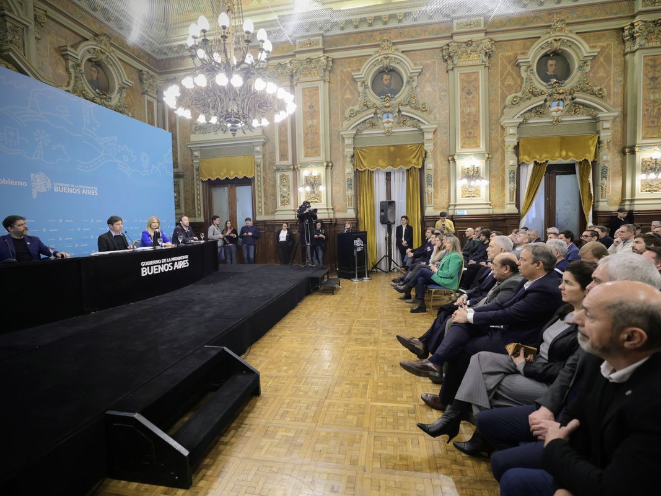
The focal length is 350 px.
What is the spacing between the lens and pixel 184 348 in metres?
2.62

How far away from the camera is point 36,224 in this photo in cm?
558

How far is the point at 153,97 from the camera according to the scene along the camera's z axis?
9352mm

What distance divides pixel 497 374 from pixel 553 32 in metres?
8.73

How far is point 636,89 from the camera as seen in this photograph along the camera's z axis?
729 centimetres

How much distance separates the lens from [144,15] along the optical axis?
27.2 ft

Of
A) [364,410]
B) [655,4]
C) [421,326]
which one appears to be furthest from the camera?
[655,4]

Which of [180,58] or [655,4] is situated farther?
[180,58]

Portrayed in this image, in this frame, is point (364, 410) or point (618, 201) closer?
point (364, 410)

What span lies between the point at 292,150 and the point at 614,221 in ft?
24.6

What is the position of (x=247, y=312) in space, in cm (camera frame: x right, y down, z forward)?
(-84, 65, 360)

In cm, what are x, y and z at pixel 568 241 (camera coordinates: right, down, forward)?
(338, -9, 492)

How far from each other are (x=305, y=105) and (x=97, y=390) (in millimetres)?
8023

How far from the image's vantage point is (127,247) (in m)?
4.99

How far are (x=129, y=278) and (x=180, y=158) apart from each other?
21.2 ft

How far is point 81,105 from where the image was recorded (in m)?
6.33

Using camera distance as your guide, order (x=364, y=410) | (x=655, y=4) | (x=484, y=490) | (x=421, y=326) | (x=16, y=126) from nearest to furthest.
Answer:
(x=484, y=490)
(x=364, y=410)
(x=421, y=326)
(x=16, y=126)
(x=655, y=4)

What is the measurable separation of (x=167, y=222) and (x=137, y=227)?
96 cm

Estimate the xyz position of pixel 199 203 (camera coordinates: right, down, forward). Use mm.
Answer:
(-3565, -1232, 9747)

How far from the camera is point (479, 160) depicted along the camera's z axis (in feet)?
26.1

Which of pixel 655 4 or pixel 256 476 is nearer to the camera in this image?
pixel 256 476

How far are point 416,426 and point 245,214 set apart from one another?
8258mm

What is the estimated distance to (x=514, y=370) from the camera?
6.20 feet
